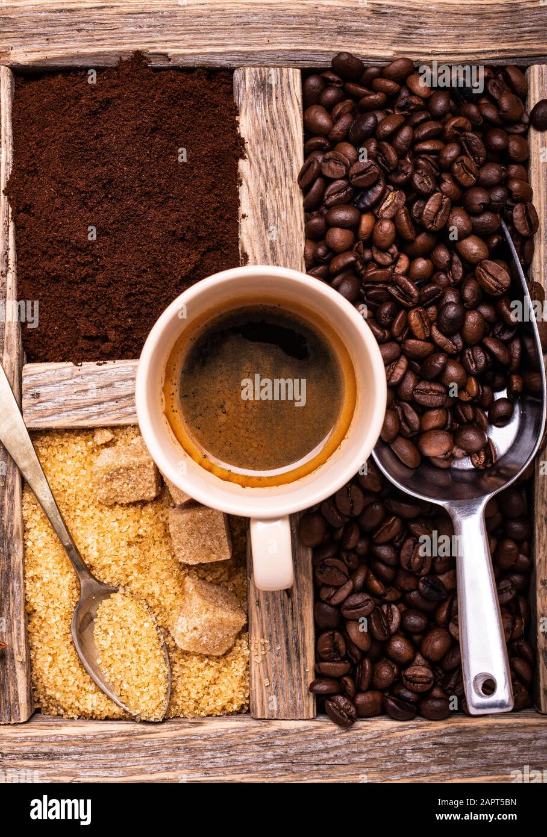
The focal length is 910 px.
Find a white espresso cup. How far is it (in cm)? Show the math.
Position in the image: (276, 496)
Endpoints: (259, 265), (269, 589)
Span in pixels = √((269 - 259)² + (589 - 265)²) = 324 px
Real span ≈ 8.7 cm
Distance from the camera = focal length × real span / span in pixels = 910 × 8.7 / 324 = 24.4 cm
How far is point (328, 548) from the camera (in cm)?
29.6
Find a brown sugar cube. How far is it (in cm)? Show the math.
Position in the image: (207, 618)
Endpoints: (204, 653), (209, 583)
Span in pixels = √((209 - 204)² + (653 - 583)²) = 70 px
Real span ≈ 2.2 cm
Distance from the camera = focal length × real span / span in pixels = 910 × 2.2 / 70 = 28.6 cm
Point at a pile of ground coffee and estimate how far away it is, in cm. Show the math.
Position in the image: (119, 201)
Endpoints: (71, 359), (159, 70)
Span in pixels = √((159 - 71)² + (359 - 70)²) = 302 px
Real span ≈ 9.7 cm
Distance from the camera = focal length × real span / span in pixels = 910 × 9.7 / 302 = 29.2 cm
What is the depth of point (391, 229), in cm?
28.6
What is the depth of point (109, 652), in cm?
29.5
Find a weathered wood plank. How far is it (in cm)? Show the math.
Position in the image: (284, 248)
Endpoints: (264, 68), (284, 716)
Span in pixels = √((284 - 264)² + (716 - 68)²) = 648 px
Real span ≈ 21.1 cm
Distance from the camera = focal length × real span / span in pixels = 910 × 21.1 / 648 = 29.6 cm
